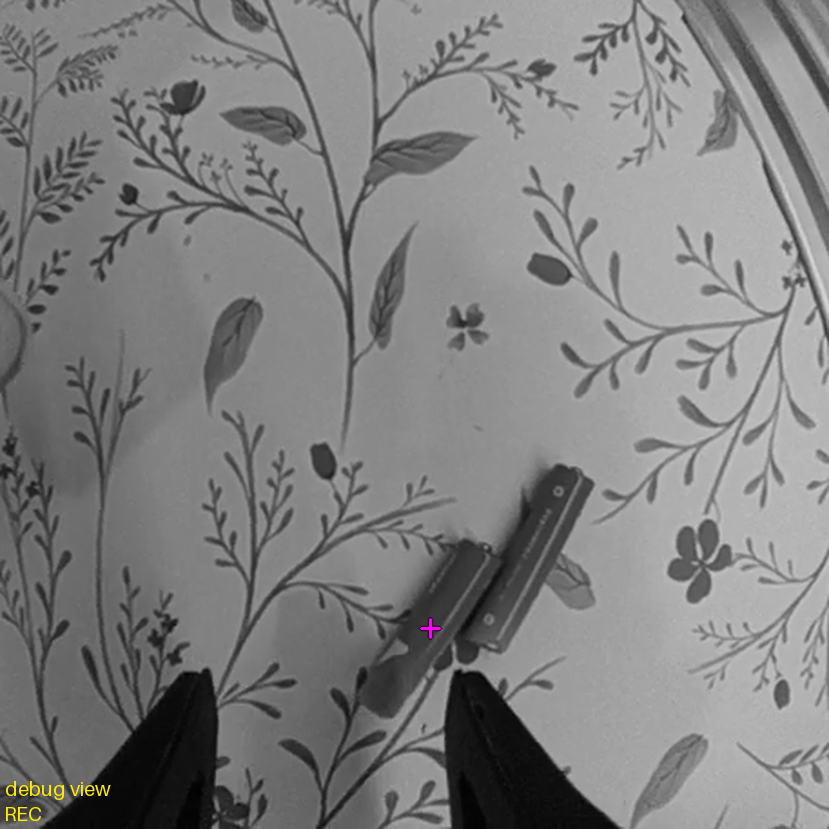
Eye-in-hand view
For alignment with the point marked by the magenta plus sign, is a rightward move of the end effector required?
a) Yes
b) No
a)

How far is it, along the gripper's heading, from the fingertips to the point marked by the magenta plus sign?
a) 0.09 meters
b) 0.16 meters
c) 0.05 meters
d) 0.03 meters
d)

